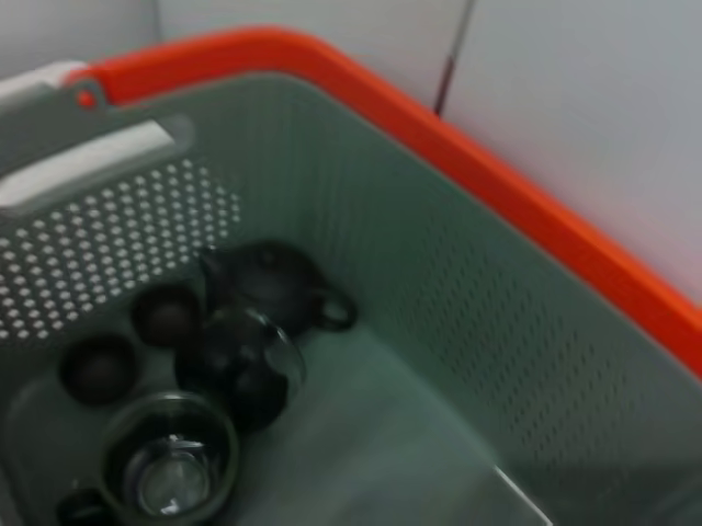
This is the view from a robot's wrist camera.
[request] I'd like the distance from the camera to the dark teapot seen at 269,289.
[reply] 430 millimetres.
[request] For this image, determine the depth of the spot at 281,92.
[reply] 393 millimetres.
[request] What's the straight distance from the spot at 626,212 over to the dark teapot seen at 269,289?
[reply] 223 millimetres.
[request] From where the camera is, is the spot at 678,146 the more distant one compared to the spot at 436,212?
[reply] No.
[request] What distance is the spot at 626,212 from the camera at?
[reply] 306 millimetres.
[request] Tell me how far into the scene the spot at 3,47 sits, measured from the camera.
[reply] 613 millimetres.
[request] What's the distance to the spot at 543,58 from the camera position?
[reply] 304 millimetres.
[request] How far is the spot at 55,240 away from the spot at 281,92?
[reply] 152 millimetres.
